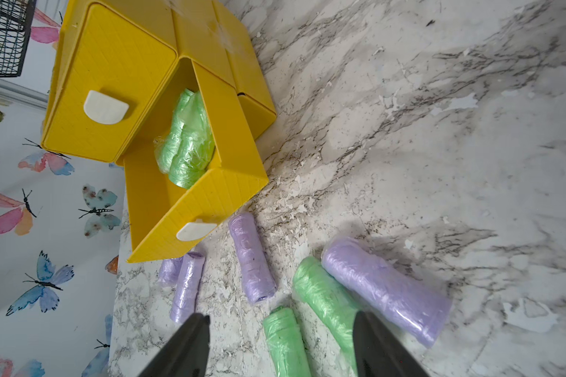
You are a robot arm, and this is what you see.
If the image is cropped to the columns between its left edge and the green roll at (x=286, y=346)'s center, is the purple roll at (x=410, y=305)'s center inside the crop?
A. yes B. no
B. no

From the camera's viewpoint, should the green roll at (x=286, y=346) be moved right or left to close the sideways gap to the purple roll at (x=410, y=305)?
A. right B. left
A. right

